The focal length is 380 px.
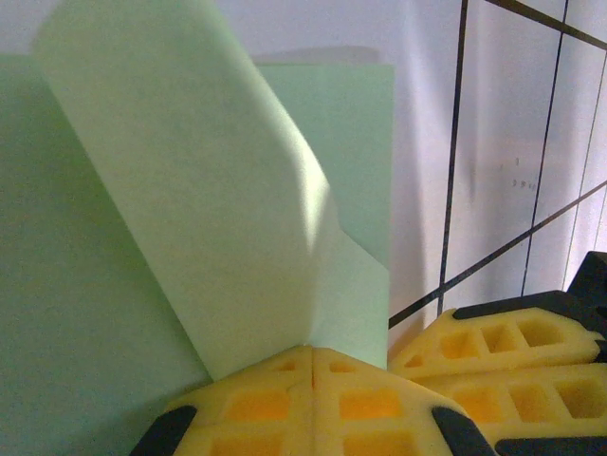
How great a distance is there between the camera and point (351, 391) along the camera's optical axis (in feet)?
0.233

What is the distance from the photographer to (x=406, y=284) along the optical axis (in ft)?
0.400

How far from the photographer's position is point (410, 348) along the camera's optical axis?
12.1 cm

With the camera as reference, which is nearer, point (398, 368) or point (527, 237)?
point (398, 368)

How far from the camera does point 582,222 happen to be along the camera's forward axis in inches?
11.58

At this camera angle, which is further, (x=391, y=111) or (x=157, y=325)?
(x=391, y=111)

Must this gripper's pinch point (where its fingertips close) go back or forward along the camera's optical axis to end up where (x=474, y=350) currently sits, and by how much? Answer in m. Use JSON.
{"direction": "forward", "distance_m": 0.019}

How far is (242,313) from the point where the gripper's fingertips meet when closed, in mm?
29

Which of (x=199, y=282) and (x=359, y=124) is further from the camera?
(x=359, y=124)

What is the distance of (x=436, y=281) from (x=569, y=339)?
0.043 meters

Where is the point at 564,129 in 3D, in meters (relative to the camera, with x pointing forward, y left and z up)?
(0.210, -0.149, 0.057)

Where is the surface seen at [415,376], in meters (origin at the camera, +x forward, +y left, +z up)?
(0.110, -0.034, -0.043)

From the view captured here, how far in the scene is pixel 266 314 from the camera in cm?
7.9

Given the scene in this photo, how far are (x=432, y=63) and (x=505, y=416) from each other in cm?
9.6

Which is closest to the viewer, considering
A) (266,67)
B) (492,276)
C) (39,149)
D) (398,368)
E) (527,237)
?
(39,149)

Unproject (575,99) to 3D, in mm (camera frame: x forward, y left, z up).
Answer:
(213, -157, 75)

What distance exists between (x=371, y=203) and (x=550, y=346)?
0.066m

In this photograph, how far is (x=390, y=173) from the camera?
0.101 metres

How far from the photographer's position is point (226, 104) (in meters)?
0.064

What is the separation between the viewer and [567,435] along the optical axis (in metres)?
0.085

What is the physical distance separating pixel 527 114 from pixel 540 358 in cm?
11.3

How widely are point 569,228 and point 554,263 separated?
32 millimetres

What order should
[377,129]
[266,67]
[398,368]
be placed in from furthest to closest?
[398,368], [377,129], [266,67]

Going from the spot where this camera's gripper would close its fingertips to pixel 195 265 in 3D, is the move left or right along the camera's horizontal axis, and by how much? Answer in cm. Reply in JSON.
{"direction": "left", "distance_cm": 2.0}

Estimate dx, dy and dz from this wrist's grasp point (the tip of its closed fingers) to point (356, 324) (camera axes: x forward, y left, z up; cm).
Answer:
(1.0, -1.4, 0.8)

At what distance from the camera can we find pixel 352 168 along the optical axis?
9.1 centimetres
